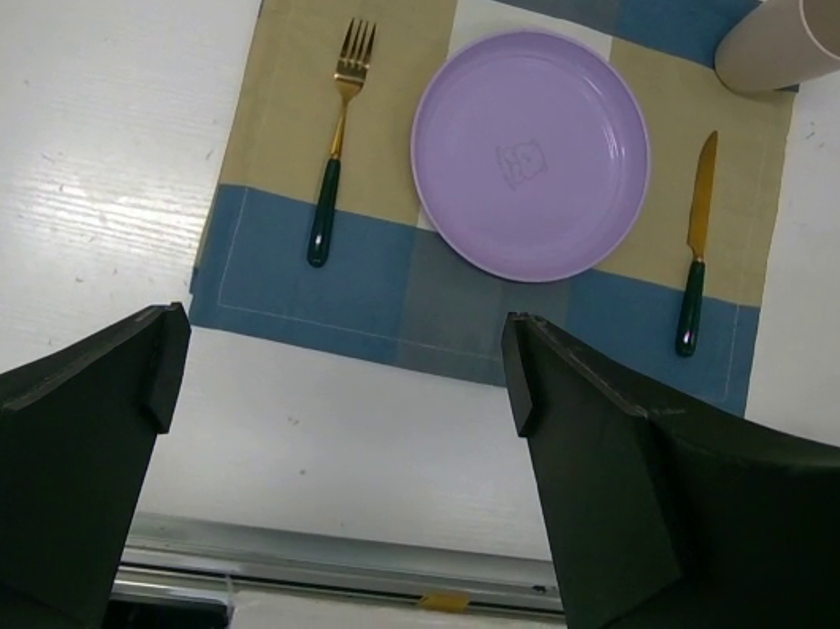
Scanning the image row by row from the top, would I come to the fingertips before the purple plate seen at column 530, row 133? No
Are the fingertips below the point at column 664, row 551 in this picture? No
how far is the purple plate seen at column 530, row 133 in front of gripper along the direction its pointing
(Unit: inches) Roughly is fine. 13 in
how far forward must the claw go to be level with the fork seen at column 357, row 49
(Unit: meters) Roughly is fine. 0.35 m
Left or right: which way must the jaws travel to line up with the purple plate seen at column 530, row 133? Right
